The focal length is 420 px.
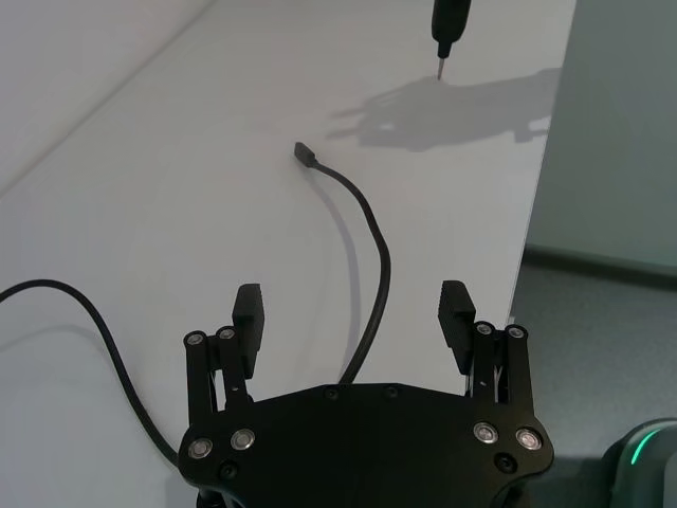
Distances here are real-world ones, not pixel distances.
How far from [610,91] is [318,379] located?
2.445 feet

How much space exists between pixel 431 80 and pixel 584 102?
0.50 metres

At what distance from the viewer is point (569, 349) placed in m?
0.93

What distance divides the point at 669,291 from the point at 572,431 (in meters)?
0.41

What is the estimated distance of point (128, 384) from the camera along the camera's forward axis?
0.28 m

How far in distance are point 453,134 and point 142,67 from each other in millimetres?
458

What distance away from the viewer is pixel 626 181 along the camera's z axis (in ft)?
2.63

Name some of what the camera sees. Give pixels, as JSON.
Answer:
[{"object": "data cable", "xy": [385, 265]}]

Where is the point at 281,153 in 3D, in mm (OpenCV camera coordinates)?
(-51, -93, 382)

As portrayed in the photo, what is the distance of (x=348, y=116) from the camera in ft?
1.27

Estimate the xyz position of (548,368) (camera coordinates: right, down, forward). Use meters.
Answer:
(0.469, 0.251, 0.918)

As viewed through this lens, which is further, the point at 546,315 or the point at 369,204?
the point at 546,315

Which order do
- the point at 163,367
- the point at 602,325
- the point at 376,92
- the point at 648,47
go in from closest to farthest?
the point at 163,367 → the point at 376,92 → the point at 648,47 → the point at 602,325

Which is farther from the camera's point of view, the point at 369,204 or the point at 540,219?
the point at 540,219

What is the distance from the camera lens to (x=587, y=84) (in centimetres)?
70.5

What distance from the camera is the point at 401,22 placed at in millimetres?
479

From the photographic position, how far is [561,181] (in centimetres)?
86.2

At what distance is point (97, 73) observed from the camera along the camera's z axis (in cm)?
51.9
